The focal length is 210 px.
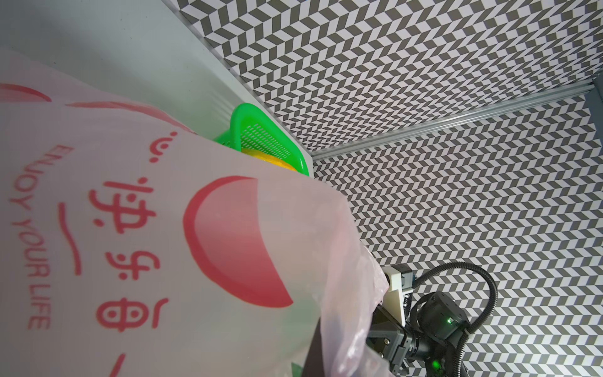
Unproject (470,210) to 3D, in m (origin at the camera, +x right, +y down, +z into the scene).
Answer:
(0.500, 0.010, 0.729)

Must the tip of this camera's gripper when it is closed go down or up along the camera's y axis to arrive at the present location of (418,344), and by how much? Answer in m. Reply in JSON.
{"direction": "down", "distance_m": 0.166}

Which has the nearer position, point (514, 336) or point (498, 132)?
point (514, 336)

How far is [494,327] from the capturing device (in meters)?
0.663

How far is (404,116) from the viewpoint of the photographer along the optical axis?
0.740 m

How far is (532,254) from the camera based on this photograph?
659mm

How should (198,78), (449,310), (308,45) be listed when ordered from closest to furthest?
(449,310) → (198,78) → (308,45)

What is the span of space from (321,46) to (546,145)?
30.17 inches

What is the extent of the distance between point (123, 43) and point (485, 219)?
93.9 cm

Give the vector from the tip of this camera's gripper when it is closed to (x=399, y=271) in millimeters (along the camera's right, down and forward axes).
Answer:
(123, 48, 254)

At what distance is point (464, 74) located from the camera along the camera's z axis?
1.911 ft

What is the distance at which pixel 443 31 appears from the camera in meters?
0.462

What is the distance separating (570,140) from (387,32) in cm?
69.2

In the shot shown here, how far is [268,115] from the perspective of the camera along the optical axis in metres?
0.634

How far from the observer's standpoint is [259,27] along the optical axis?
417 mm

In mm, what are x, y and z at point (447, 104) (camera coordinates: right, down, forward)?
(408, -318, 704)

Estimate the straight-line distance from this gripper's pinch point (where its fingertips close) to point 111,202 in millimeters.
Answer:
127

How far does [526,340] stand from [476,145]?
59.3 centimetres

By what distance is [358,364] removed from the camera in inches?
2.76

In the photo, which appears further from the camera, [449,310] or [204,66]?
[204,66]

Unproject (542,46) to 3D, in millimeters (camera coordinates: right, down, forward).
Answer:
(530, -372, 519)

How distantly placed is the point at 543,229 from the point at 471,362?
0.454 m

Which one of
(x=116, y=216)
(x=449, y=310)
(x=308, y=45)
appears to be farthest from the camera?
(x=308, y=45)

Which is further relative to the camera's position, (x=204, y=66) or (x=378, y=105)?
(x=378, y=105)

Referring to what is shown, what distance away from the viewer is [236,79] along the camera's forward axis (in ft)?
1.607

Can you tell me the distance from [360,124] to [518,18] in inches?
16.93

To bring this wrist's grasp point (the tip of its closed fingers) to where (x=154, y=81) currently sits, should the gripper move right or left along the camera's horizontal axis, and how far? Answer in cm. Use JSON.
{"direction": "left", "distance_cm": 24.4}
